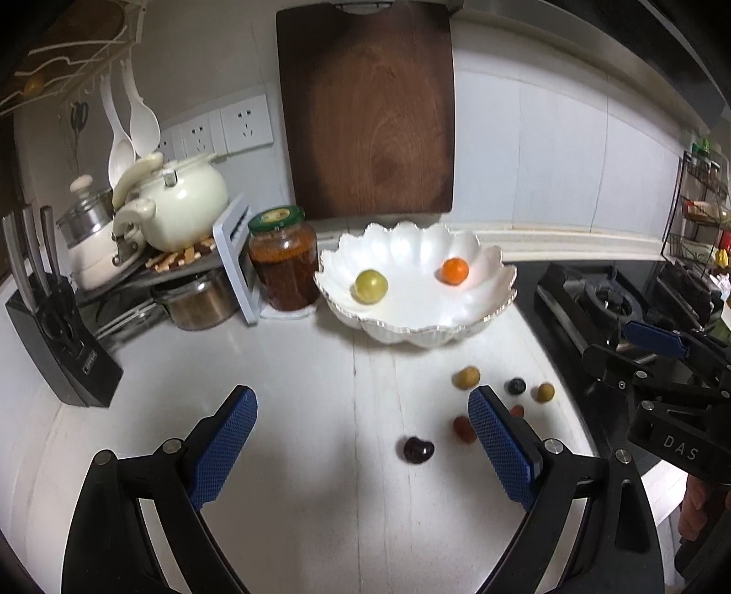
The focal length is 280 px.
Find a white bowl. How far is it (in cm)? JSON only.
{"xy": [425, 312], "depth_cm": 39.5}
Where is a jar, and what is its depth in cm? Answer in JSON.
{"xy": [283, 244], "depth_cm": 36.0}
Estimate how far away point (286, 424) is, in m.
0.282
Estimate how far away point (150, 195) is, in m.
0.282
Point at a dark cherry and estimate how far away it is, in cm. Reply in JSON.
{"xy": [417, 450], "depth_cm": 22.9}
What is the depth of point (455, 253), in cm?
46.8
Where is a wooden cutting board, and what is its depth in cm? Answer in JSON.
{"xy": [366, 83], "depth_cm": 32.1}
